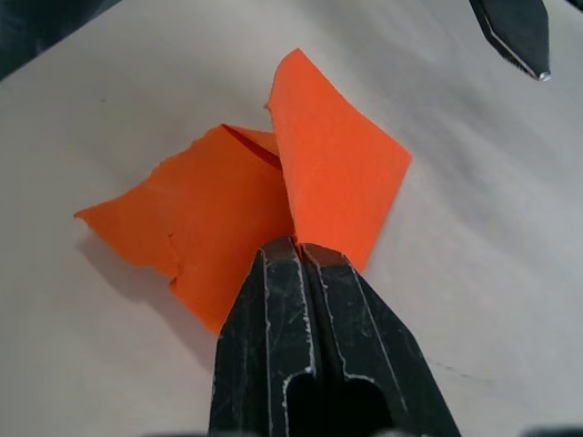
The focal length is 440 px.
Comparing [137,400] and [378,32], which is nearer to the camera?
[137,400]

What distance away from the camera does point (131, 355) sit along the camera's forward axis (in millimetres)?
111

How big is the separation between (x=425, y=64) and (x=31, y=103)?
22.1cm

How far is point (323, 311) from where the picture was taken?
0.222 feet

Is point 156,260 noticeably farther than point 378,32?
No

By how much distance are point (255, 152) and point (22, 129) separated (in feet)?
0.232

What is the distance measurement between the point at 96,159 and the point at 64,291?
4.3 centimetres

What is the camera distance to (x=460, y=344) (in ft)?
0.541

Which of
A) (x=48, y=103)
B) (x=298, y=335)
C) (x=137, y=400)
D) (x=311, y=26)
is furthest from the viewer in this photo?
(x=311, y=26)

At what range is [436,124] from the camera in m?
0.237

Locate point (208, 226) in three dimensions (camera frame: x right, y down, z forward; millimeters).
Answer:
(-23, 2, 118)

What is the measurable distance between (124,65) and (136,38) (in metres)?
0.017

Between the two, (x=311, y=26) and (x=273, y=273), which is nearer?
(x=273, y=273)

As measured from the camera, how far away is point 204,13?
0.637 feet

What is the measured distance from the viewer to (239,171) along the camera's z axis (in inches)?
4.91

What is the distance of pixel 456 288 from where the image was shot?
178mm

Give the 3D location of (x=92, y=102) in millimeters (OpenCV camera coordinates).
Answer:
(-67, -39, 142)

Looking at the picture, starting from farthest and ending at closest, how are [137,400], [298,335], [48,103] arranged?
[48,103] → [137,400] → [298,335]

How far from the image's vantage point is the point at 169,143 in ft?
0.488

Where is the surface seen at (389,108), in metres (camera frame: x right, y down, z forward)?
(0.050, -0.057, 0.224)

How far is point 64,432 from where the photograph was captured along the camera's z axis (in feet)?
0.315

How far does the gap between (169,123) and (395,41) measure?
172mm

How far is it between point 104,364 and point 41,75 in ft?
0.315
